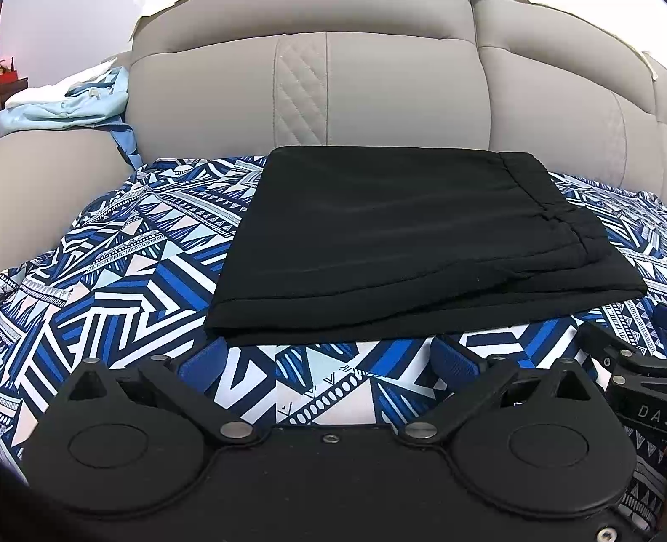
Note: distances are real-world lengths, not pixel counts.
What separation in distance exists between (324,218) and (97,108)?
502 mm

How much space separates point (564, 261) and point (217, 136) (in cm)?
49.9

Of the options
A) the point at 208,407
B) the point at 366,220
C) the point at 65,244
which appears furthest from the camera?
the point at 65,244

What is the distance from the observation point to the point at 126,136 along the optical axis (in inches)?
17.10

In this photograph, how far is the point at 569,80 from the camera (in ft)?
1.362

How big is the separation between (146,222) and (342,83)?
0.351 metres

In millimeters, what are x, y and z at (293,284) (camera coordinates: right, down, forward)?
(-21, 7, 160)

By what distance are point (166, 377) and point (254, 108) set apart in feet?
1.534

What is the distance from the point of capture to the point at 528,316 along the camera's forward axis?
162 mm

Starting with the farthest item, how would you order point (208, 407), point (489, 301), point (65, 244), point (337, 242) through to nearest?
1. point (65, 244)
2. point (337, 242)
3. point (489, 301)
4. point (208, 407)

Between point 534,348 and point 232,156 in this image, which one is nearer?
point 534,348

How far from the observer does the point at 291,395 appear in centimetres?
13.6

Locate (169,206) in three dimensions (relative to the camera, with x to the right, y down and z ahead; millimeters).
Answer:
(-182, -71, 311)

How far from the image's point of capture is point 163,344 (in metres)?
0.155

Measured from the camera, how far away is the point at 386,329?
0.517 feet

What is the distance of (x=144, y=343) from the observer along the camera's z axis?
155 mm

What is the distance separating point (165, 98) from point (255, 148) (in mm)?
207

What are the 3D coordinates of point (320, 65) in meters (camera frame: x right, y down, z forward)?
(-0.021, -0.321, 0.418)

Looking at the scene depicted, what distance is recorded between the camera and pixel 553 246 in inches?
6.87

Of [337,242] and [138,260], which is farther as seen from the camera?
[138,260]

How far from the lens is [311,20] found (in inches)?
16.22

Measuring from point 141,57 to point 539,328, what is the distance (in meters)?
0.738

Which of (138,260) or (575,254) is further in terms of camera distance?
(138,260)
